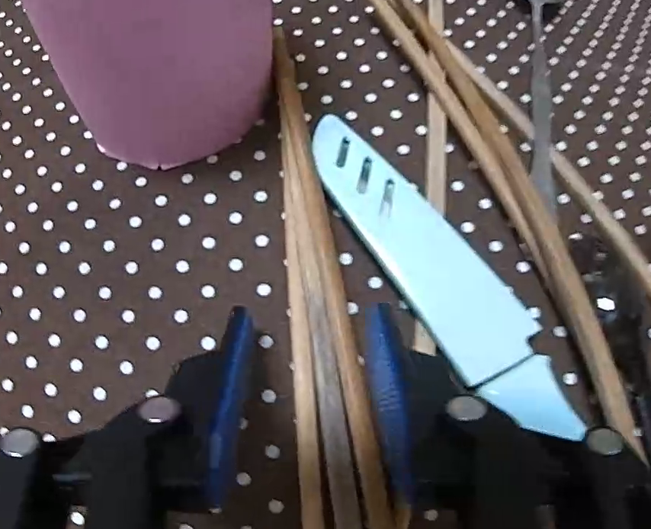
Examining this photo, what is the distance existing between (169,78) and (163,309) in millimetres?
70

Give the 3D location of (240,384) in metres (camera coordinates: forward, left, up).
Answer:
(0.100, 0.018, -0.027)

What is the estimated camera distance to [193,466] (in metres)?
0.073

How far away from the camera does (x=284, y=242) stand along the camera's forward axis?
0.497 ft

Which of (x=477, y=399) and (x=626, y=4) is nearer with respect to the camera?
(x=477, y=399)

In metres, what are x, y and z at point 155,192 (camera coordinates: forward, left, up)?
(0.155, 0.060, 0.024)

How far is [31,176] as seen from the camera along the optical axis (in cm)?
15.5

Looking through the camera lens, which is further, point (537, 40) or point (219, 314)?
point (537, 40)

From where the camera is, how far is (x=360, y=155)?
0.151 meters

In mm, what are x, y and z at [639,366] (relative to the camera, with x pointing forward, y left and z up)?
(138, -112, -40)

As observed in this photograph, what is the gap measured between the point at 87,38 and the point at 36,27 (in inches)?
1.02

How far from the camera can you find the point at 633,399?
0.132 metres

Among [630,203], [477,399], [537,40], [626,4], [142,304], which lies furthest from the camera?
[626,4]

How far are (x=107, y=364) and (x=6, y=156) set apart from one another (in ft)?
0.330

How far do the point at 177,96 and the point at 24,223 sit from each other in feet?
0.257

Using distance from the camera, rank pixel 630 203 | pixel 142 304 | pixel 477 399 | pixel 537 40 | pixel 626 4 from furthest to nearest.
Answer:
1. pixel 626 4
2. pixel 537 40
3. pixel 630 203
4. pixel 142 304
5. pixel 477 399

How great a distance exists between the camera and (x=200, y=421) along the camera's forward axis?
0.083 meters

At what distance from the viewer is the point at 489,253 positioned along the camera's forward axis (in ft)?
0.503

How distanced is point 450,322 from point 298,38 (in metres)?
0.135

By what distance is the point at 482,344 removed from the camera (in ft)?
0.434

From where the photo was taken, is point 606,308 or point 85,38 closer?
point 85,38

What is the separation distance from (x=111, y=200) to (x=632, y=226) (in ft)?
0.656

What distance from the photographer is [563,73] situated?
0.617 ft
